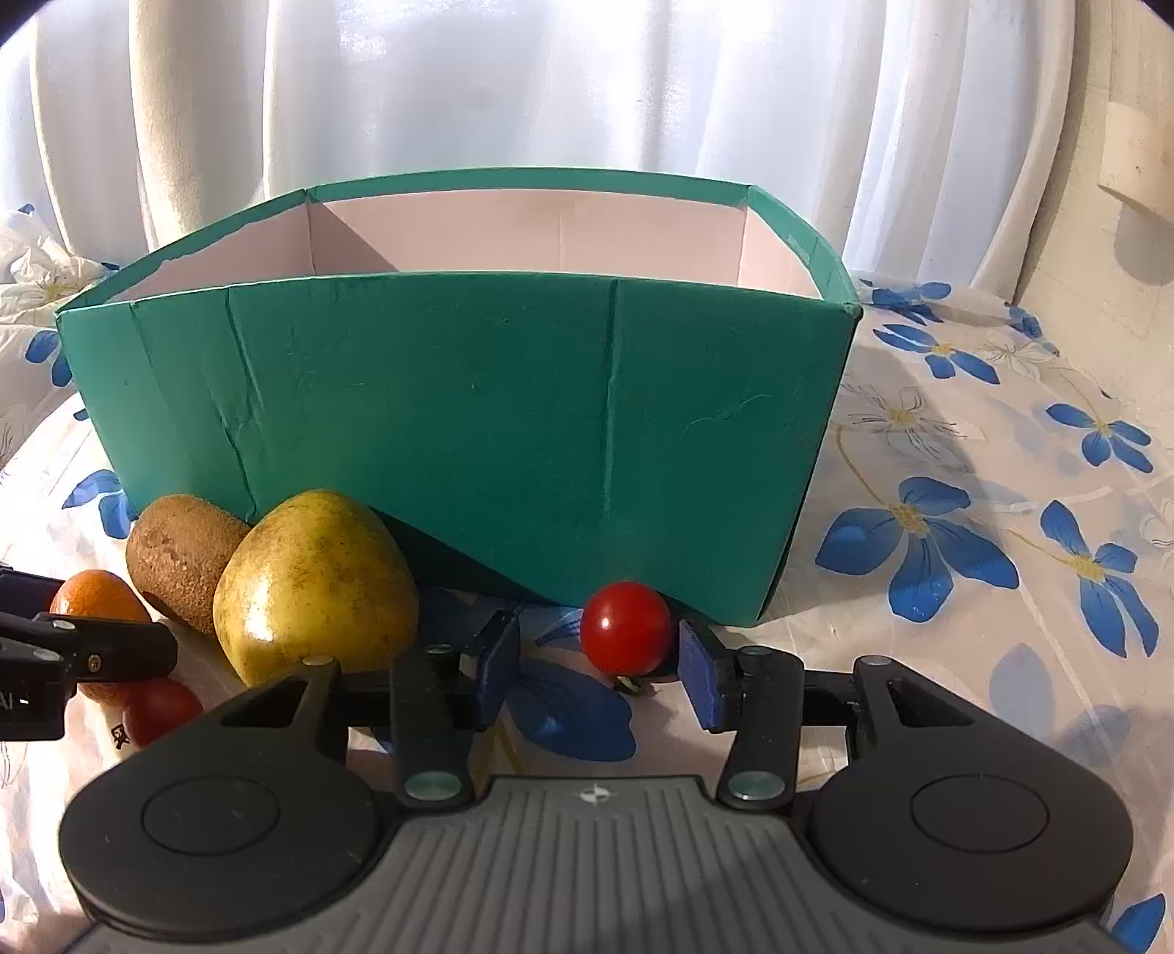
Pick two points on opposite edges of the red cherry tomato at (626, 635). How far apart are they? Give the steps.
Actual size ≈ 2.7 cm
Edges: (626, 581), (626, 675)
Size in pixels = 675 - 581 = 94 px
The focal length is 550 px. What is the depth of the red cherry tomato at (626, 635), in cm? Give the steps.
Depth = focal length * actual size / size in pixels = 550 * 2.7 / 94 = 15.8 cm
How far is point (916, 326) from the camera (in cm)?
40.6
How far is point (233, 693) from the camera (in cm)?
13.6
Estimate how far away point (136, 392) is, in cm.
14.0
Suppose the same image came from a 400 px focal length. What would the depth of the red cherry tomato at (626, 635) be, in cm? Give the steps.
Depth = focal length * actual size / size in pixels = 400 * 2.7 / 94 = 11.5 cm
